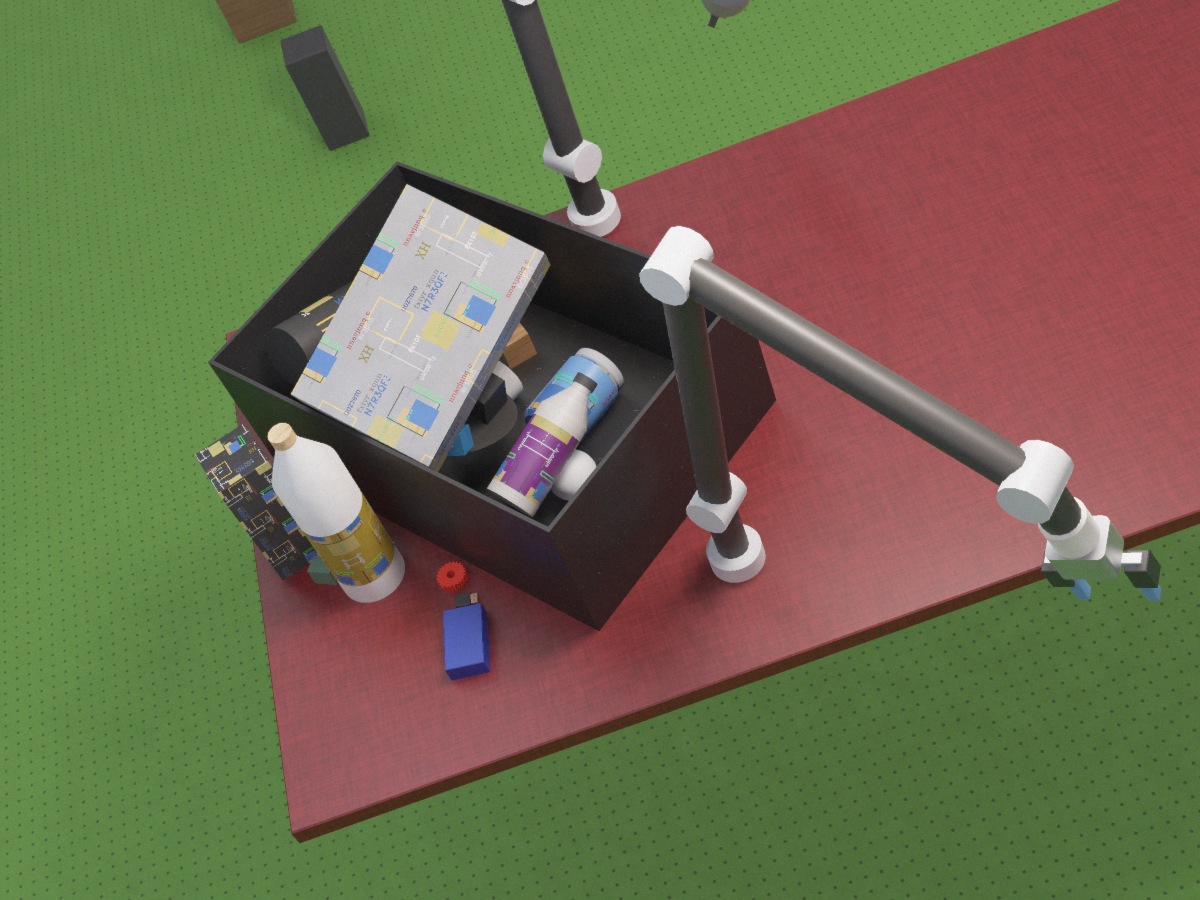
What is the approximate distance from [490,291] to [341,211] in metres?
2.080

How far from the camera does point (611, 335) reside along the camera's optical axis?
8.044 feet

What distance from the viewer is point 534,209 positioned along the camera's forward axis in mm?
3980

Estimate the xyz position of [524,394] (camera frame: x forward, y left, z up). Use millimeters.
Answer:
(2428, 105, 77)

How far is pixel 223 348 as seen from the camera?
2.324 meters

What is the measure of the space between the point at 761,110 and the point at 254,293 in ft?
4.073

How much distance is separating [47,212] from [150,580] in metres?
1.306

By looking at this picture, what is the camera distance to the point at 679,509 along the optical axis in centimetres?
221.1

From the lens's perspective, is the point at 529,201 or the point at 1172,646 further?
the point at 529,201

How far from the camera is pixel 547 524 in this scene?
228.1cm

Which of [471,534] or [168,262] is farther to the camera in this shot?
[168,262]

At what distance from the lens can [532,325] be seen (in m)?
2.504

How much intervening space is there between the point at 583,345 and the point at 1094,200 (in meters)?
0.724

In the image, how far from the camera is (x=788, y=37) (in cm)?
410.5

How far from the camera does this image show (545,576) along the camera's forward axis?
2127 mm

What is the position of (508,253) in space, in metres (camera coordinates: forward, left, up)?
(2.169, 0.113, 0.244)

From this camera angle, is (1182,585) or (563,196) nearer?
(1182,585)
